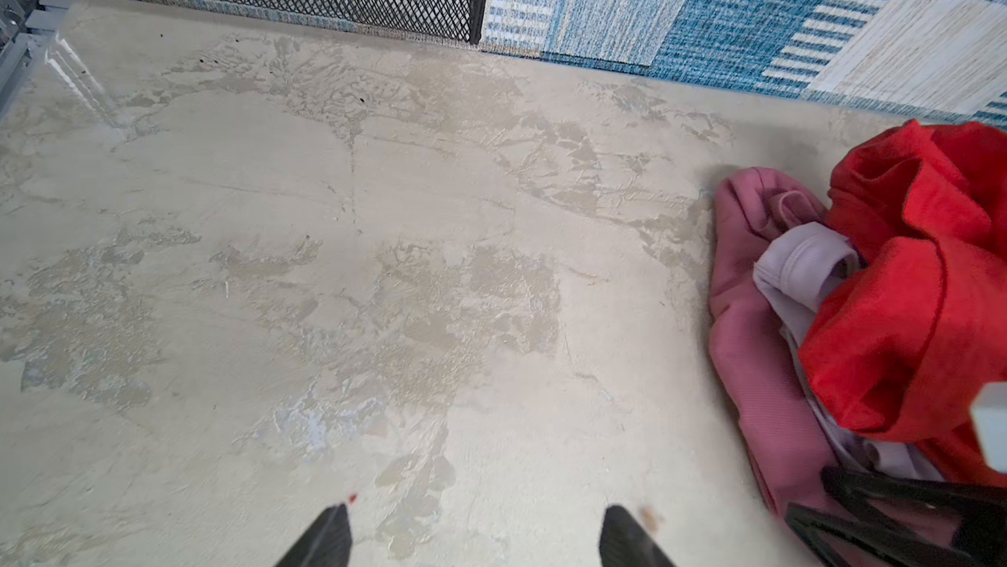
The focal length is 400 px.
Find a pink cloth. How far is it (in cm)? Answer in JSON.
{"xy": [763, 203], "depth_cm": 34.9}
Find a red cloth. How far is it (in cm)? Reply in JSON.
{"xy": [948, 319], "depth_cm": 21.7}
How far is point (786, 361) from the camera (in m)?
0.29
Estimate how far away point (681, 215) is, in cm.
37.2
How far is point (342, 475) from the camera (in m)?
0.24
